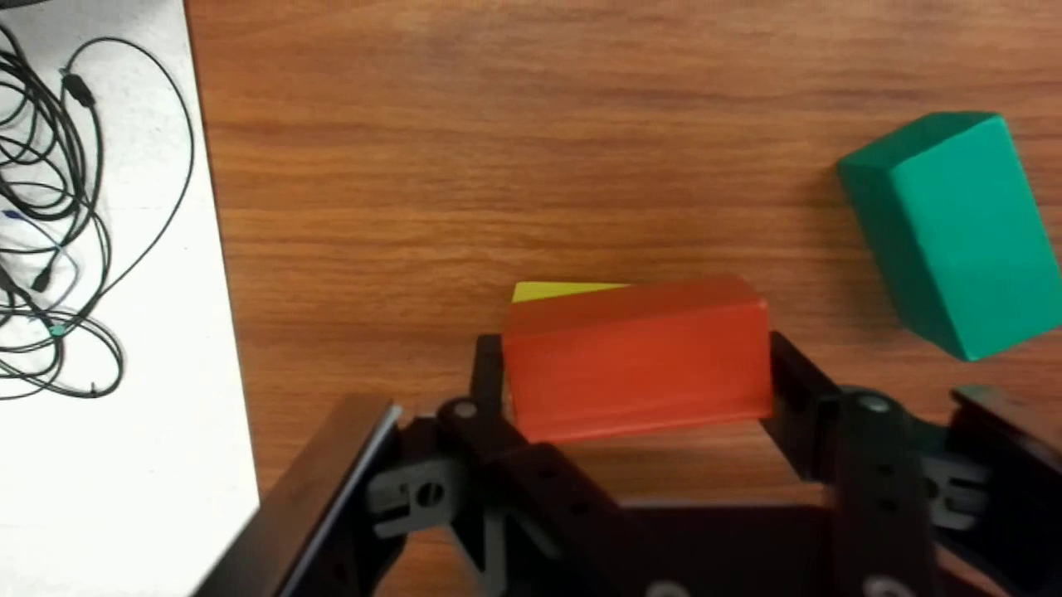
(1) Planning a pinch grasp on the red-orange block near (638, 364): how wide is it? A rough figure will do.
Solution: 0.04 metres
(2) Please tell me the depth of the red-orange block near (638, 364) as seen from the camera. A rough figure will do.
Solution: 0.14 metres
